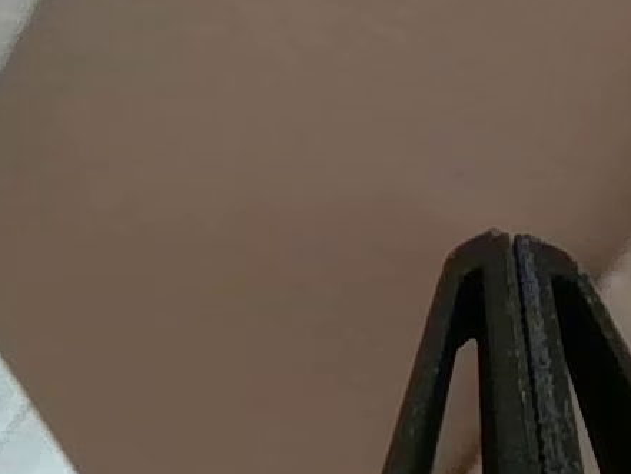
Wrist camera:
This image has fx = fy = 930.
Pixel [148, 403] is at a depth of 192 mm.
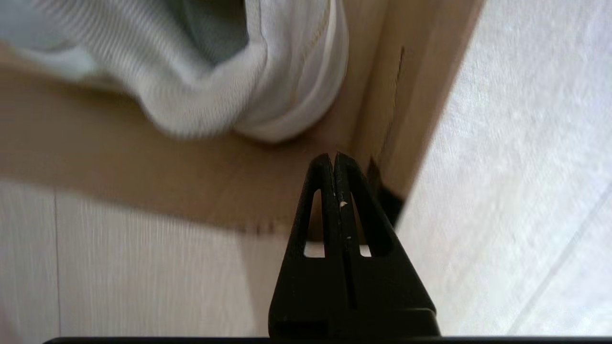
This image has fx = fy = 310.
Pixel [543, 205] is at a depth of 250 mm.
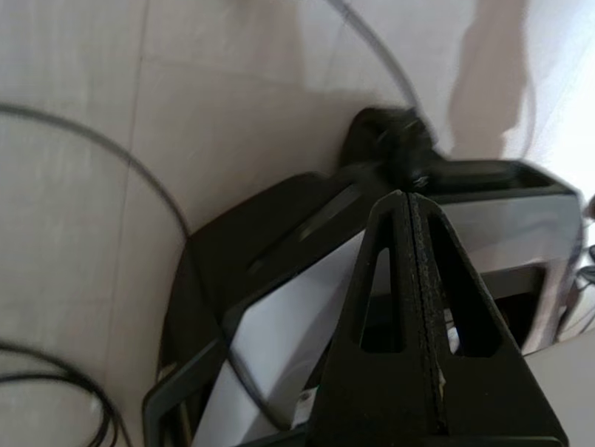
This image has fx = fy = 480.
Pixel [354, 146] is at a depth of 594 mm.
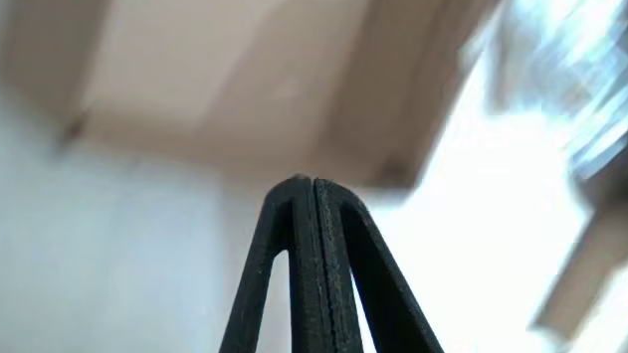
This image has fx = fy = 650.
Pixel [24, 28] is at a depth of 384 mm.
